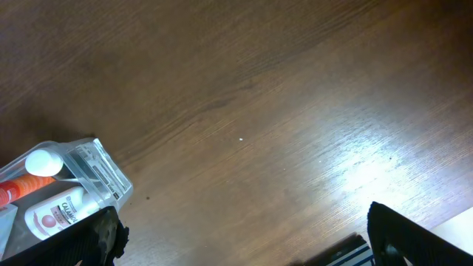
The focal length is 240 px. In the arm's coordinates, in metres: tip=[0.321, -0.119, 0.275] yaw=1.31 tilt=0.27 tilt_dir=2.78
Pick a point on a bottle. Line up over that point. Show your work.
Bottle: pixel (17, 188)
Going straight down, the gripper lands at: (230, 125)
Gap right in the image ≈ -0.271 m
Gap up in the image ≈ -0.071 m
Image right, in the arm's axes = (cos(yaw), sin(yaw)) = (cos(1.31), sin(1.31)) = (0.258, 0.966)
Image up, in the arm's axes = (-sin(yaw), cos(yaw)) = (-0.966, 0.258)
Move = gap right × image right + gap up × image up = -0.271 × (0.258, 0.966) + (-0.071) × (-0.966, 0.258) = (-0.001, -0.280) m
Target = tip + move = (0.321, -0.119) + (-0.001, -0.280) = (0.320, -0.399) m
Length of the move = √((-0.001)² + (-0.280)²) = 0.280 m
Lined up to begin with (within 0.02 m)? 0.280 ≥ 0.02, so no
